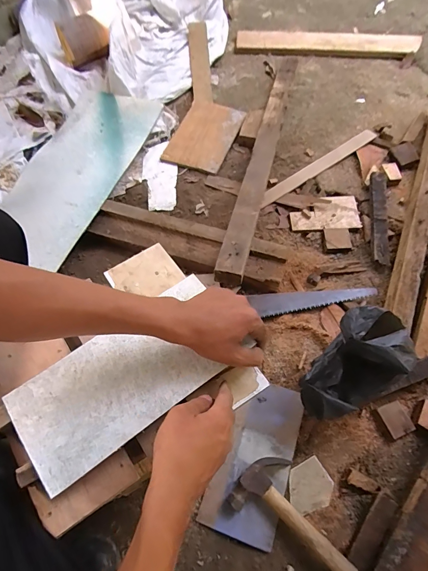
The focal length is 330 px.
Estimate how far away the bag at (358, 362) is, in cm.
59.6
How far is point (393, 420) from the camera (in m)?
0.623
